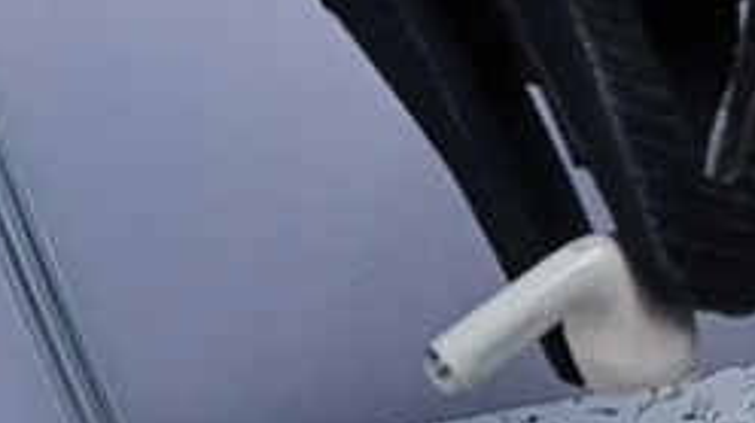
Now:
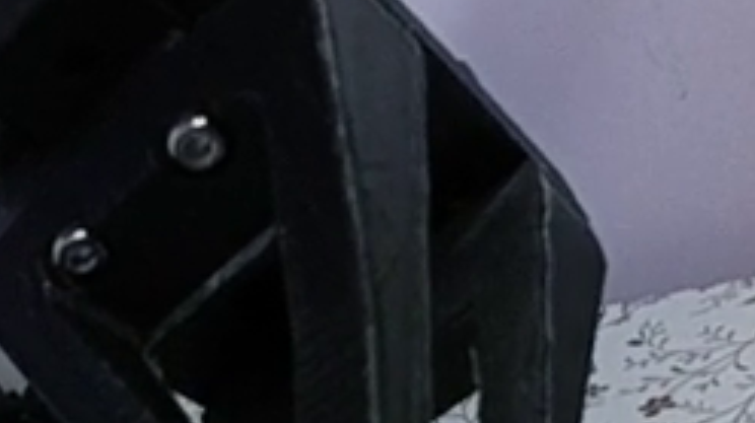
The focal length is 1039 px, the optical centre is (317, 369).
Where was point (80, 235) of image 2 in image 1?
moved
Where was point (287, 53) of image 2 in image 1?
moved
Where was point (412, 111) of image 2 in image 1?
moved
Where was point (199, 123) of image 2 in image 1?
moved
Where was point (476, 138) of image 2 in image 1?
moved
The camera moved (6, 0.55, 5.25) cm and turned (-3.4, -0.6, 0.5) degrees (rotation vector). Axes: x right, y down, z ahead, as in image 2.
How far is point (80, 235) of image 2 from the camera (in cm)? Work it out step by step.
Same point in image 1: it moved, so can't triangulate
Estimated depth ≈ 12.5 cm
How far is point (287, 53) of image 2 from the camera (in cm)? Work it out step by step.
Same point in image 1: it moved, so can't triangulate
Estimated depth ≈ 11.1 cm
